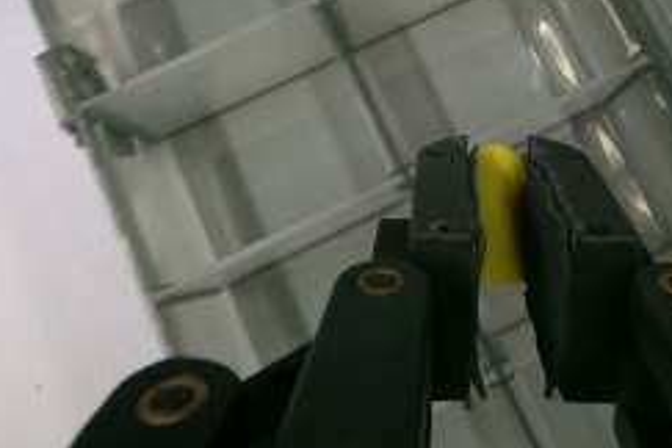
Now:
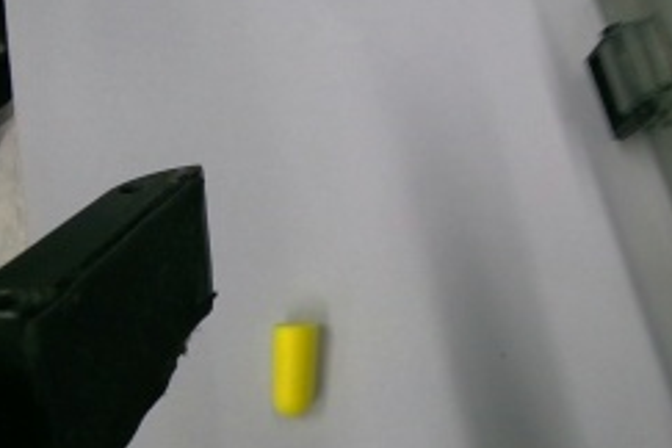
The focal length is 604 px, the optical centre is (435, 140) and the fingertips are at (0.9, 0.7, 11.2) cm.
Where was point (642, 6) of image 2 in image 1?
[52, 37]
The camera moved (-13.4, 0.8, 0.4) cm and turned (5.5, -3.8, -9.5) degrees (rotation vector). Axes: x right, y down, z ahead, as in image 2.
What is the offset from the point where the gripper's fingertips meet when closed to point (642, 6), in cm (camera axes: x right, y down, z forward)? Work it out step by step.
In image 1: (52, 37)
Lens distortion: small
Corrected for the turn = (52, 37) rotated by (-5.5, 3.8, 9.5) degrees = (127, 43)
Disparity in x = 127 − 642 = -515 px
Pixels from centre = 127 − 435 = -308 px
Depth = (focal length × move right − pixels from centre × move ahead) / disparity = (604 × (-13.4) − (-308) × 0.4) / (-515) = (-8093.6 − (-123.2)) / (-515) = -7970.4 / (-515) = 15.5 cm
Right of the camera = (x − centre x) × depth / focal length = (642 − 435) × 15.5 / 604 = 5.3 cm
Down from the camera = (y − centre y) × depth / focal length = (6 − 140) × 15.5 / 604 = -3.4 cm
Offset = (right, down, depth) − fingertips = (5.3, -3.4, 15.5) − (0.9, 0.7, 11.2) = (4.4, -4.1, 4.3) cm
Between the fingers? no
